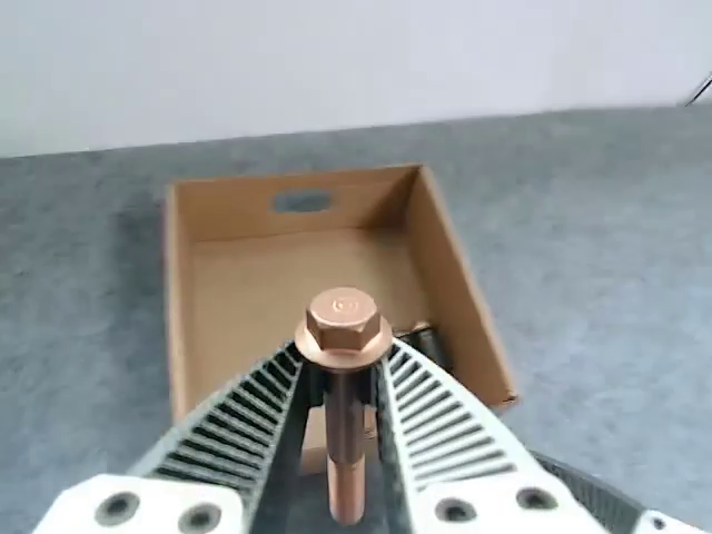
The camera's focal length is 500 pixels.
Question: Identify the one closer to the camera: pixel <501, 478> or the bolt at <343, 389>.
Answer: pixel <501, 478>

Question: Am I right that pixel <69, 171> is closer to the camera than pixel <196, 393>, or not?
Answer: nope

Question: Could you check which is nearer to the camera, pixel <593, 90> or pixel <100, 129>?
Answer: pixel <100, 129>

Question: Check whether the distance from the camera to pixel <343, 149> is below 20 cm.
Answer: nope

